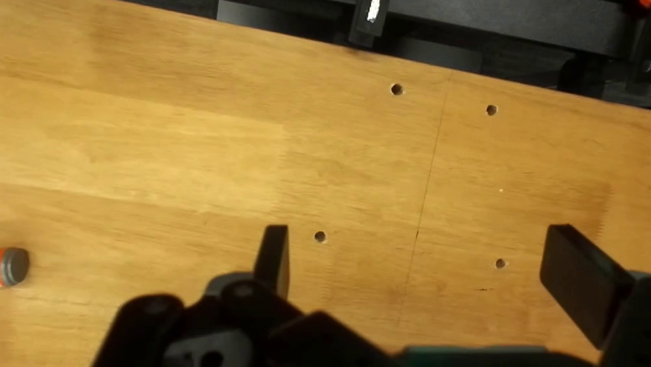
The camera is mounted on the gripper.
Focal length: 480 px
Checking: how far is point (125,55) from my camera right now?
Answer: about 366 millimetres
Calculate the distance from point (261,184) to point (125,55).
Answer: about 141 millimetres
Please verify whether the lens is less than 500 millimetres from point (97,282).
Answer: yes
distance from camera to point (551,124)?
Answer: about 403 millimetres
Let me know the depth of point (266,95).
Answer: about 378 millimetres
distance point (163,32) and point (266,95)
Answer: about 90 millimetres
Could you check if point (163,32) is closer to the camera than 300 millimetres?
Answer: no
